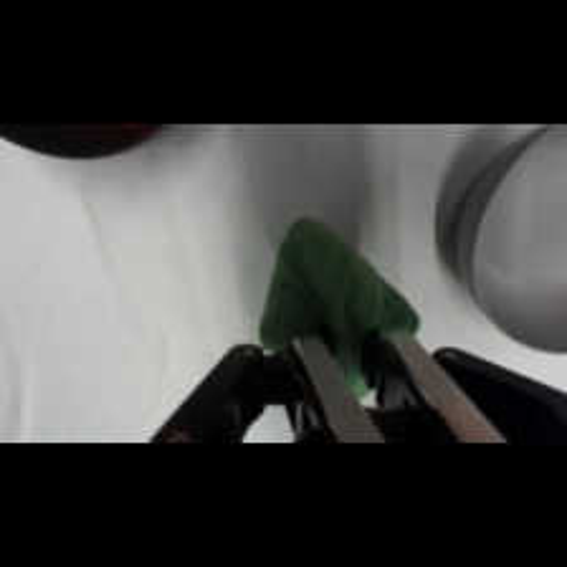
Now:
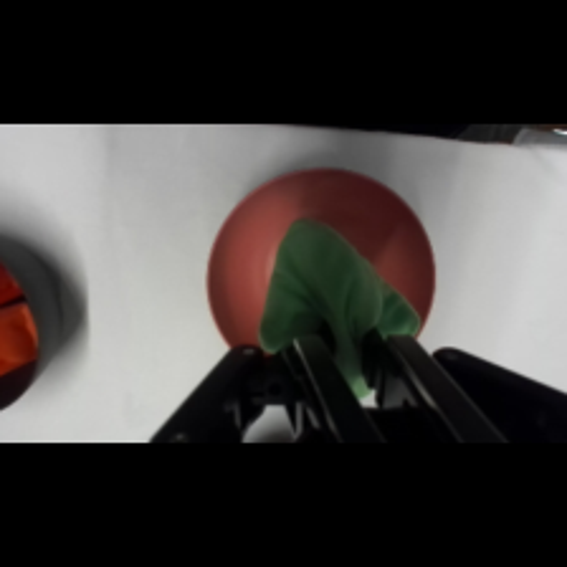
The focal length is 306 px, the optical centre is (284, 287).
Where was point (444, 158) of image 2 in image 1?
out of view
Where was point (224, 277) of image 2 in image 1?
out of view
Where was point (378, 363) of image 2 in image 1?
on the gripper
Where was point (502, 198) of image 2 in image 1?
out of view
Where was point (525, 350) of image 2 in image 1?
out of view
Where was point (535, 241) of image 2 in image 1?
out of view
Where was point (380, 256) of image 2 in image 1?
out of view
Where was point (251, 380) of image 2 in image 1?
on the gripper
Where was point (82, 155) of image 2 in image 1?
out of view
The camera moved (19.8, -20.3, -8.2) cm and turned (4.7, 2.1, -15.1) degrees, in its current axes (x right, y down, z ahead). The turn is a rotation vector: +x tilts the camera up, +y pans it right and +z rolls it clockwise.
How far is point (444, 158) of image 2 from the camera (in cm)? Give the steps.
In image 1: out of view, so can't triangulate
Estimated depth ≈ 26.8 cm
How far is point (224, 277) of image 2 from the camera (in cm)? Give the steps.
In image 1: out of view, so can't triangulate
Estimated depth ≈ 25.4 cm
